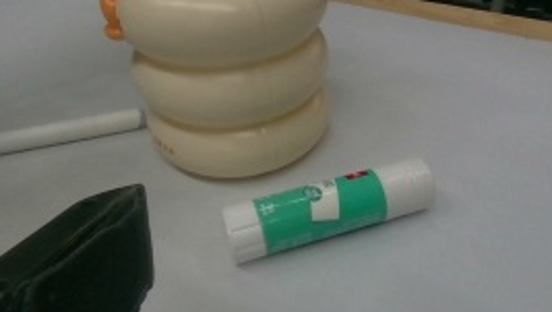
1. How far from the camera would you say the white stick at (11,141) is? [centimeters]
Approx. 27.8 centimeters.
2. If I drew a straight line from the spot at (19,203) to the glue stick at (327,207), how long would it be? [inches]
Approx. 6.5 inches.
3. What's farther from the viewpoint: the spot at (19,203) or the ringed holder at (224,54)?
The spot at (19,203).
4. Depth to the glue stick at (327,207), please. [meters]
Approx. 0.191 meters.
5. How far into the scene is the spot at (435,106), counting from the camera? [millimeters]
Approx. 285 millimeters.
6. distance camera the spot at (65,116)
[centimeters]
Approx. 31.1 centimeters.
